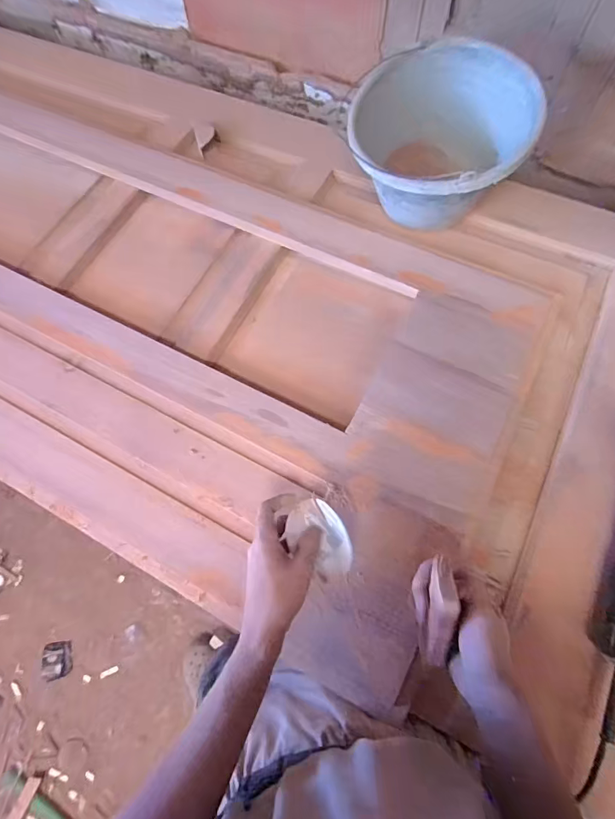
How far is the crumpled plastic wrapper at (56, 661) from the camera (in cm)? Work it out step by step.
Opposite edges: (56, 641), (56, 680)
True size ≈ 12.6 cm
Size in pixels = 680 - 641 = 39 px
Focal length ≈ 410 px
Depth = focal length × true size / size in pixels = 410 × 12.6 / 39 = 132.5 cm
